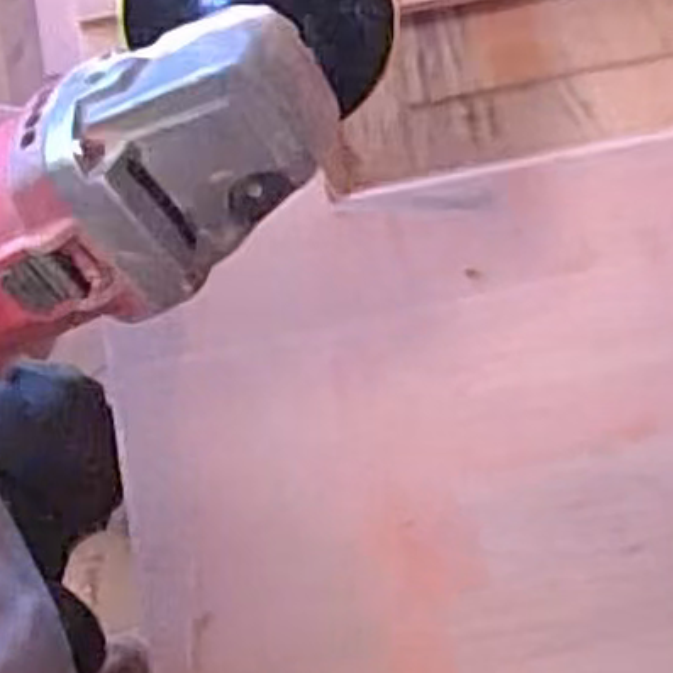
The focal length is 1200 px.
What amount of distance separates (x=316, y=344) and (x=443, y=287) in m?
0.06

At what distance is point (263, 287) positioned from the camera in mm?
481

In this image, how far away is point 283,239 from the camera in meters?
0.49

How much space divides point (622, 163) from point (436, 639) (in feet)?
0.68

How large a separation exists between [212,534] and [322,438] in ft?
0.19

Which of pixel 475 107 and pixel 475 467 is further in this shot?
pixel 475 107

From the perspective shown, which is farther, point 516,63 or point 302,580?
point 516,63

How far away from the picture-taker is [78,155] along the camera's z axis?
314 mm

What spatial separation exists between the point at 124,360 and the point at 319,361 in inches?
3.05

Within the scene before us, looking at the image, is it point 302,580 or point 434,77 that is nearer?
point 302,580

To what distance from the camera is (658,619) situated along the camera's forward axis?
0.45 metres

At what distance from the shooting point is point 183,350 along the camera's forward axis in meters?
0.47

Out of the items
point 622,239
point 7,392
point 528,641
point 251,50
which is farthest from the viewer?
point 7,392

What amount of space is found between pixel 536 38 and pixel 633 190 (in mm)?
80

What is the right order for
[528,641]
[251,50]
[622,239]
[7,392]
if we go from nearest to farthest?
[251,50] → [528,641] → [622,239] → [7,392]

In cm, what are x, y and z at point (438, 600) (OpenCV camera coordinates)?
(3.7, 9.8, 45.0)

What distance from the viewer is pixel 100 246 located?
32.3cm

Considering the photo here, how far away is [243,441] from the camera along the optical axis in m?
0.47

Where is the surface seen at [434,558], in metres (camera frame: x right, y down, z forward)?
(0.037, 0.083, 0.455)

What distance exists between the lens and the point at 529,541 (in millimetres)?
456

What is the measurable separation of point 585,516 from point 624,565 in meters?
0.02

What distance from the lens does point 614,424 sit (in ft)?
1.54

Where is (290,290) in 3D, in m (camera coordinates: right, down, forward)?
(-0.019, -0.018, 0.482)
